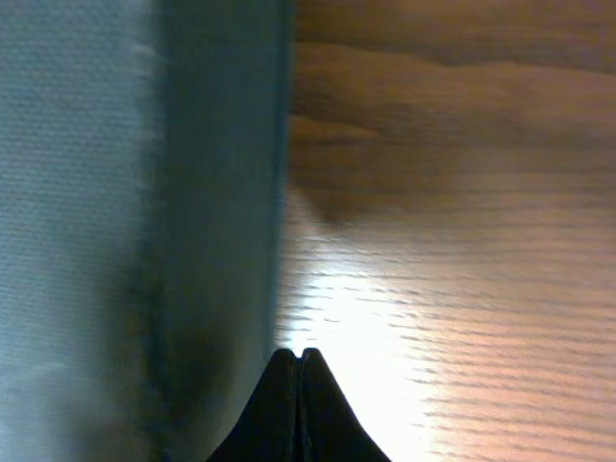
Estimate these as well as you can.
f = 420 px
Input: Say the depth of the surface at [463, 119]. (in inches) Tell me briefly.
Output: The camera is separated from the surface at [463, 119] by 4.5 inches.
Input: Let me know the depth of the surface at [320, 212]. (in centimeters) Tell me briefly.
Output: The surface at [320, 212] is at a depth of 12.5 centimeters.
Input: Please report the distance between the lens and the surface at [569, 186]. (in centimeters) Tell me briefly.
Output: The camera is separated from the surface at [569, 186] by 11.5 centimeters.
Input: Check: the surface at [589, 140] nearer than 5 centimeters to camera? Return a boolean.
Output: false
